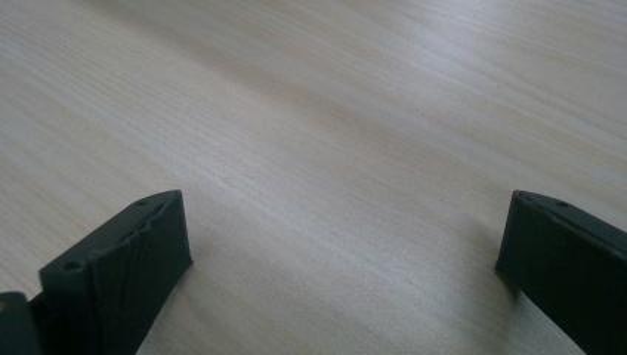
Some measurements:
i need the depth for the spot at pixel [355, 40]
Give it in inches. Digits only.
5.8
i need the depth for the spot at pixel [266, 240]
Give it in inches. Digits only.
4.2
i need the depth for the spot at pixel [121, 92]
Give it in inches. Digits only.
5.3
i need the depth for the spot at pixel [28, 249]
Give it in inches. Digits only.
4.2
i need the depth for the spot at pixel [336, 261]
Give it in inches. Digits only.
4.1
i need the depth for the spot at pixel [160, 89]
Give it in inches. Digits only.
5.3
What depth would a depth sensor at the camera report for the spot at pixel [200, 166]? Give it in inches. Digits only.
4.7
